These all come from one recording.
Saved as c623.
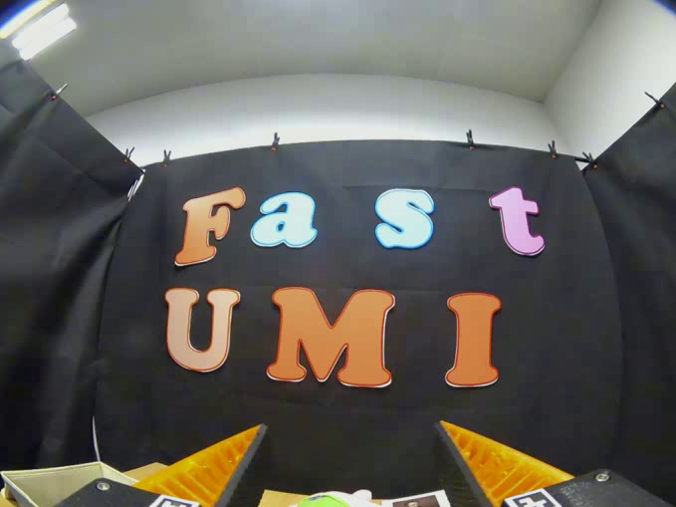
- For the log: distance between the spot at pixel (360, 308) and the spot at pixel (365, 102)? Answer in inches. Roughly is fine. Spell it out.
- Seventy-one inches
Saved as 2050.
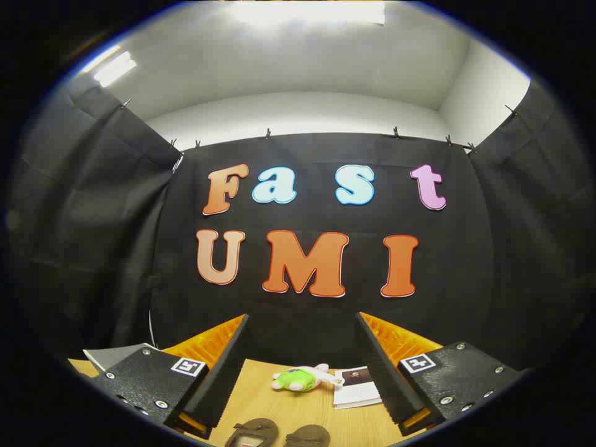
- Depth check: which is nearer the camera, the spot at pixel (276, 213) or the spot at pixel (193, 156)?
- The spot at pixel (276, 213)
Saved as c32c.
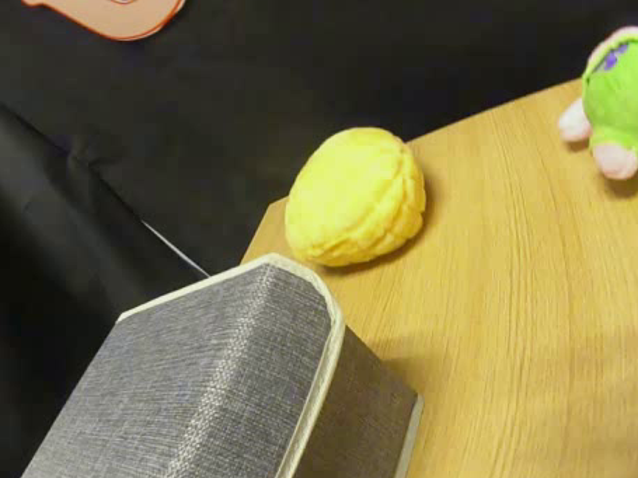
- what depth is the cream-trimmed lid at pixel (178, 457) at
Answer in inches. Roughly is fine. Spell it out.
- Six inches
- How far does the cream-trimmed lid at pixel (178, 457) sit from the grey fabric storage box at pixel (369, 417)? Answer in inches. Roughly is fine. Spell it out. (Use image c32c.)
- Five inches
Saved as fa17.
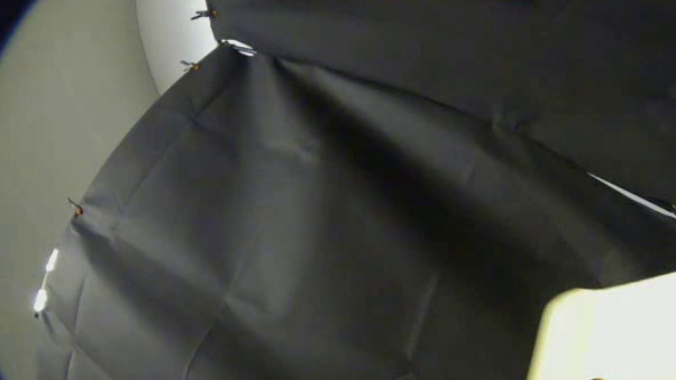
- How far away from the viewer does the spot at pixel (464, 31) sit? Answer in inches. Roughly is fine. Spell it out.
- Twenty-six inches
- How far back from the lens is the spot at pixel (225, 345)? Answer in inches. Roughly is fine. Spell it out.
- Twenty-six inches
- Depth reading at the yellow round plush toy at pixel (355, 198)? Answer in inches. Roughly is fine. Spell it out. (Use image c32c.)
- Seventeen inches
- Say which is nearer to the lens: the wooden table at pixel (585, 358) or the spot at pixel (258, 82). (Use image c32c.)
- The wooden table at pixel (585, 358)
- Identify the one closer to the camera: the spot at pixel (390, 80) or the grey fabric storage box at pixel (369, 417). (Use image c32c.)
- The grey fabric storage box at pixel (369, 417)
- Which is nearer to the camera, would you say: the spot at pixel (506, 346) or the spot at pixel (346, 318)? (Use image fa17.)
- The spot at pixel (506, 346)
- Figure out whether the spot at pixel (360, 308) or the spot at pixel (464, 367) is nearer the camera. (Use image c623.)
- The spot at pixel (464, 367)
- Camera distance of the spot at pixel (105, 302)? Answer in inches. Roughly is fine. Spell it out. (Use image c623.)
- Forty inches
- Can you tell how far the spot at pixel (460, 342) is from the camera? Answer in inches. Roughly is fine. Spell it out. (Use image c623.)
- Thirty-three inches
